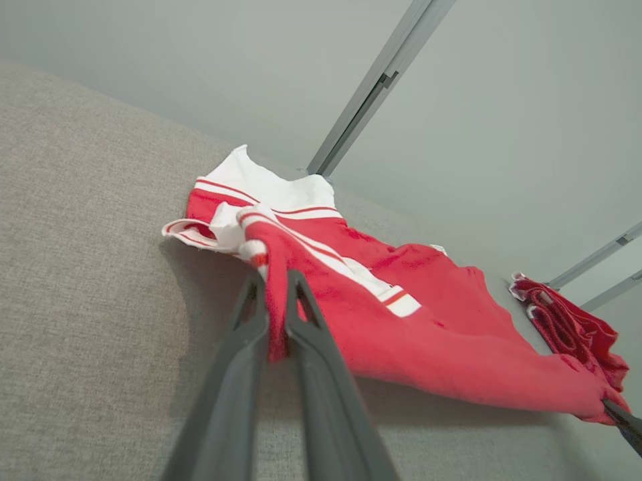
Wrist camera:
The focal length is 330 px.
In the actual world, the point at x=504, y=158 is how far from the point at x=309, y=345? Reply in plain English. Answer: The distance is about 0.927m.
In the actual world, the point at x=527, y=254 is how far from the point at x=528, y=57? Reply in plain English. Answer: The distance is about 0.651m.
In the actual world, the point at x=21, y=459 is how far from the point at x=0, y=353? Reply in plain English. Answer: The distance is about 0.050m.
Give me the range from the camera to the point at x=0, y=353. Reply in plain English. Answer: The camera is 0.133m from the point at x=0, y=353.
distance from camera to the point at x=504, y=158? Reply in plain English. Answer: 0.856m from the camera.
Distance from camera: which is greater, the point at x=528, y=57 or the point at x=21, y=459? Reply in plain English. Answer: That's the point at x=528, y=57.
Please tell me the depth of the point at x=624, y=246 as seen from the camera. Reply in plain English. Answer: Its depth is about 1.117m.
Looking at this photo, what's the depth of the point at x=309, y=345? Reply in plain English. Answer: 0.076m from the camera.
